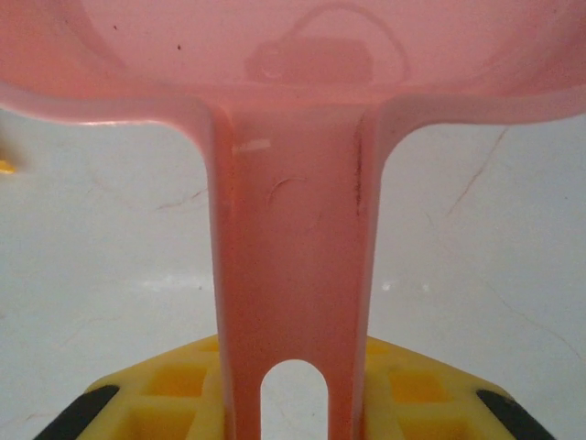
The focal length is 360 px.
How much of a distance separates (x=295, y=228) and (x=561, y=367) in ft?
0.773

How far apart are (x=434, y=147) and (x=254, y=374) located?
0.154 meters

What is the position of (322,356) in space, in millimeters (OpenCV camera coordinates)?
(6, 25, 65)

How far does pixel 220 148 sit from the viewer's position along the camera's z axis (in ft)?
0.182

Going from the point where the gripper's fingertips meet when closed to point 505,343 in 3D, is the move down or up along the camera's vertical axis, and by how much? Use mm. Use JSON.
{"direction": "down", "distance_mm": 39}

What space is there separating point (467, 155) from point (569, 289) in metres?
0.098

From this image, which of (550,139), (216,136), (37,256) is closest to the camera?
(216,136)

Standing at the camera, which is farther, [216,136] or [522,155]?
[522,155]

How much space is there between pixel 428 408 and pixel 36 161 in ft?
0.730

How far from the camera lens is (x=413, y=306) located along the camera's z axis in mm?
207

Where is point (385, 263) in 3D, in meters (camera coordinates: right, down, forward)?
(0.052, 0.024, 0.200)

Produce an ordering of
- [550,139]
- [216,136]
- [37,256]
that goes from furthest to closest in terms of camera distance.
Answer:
[37,256]
[550,139]
[216,136]

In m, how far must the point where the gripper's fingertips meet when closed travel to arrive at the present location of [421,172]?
0.126

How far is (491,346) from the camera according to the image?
21.1 cm

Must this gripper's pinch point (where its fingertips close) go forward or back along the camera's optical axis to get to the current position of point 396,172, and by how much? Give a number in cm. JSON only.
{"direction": "forward", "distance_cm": 9.2}

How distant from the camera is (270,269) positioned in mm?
62

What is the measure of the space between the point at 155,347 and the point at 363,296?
203 mm

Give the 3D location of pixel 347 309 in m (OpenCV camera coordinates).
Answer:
(0.010, 0.016, 0.063)

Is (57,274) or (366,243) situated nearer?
(366,243)

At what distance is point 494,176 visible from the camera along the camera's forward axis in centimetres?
18.3

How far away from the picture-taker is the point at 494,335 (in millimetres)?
209

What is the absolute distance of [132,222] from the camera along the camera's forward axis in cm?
20.3

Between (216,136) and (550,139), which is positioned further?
(550,139)

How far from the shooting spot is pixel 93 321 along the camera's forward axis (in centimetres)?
22.4

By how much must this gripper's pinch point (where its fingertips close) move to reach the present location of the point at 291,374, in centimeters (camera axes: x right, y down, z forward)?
(-0.1, 6.3, 13.1)

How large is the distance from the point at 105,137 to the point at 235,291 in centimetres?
16.6

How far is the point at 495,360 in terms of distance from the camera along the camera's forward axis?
8.40 inches
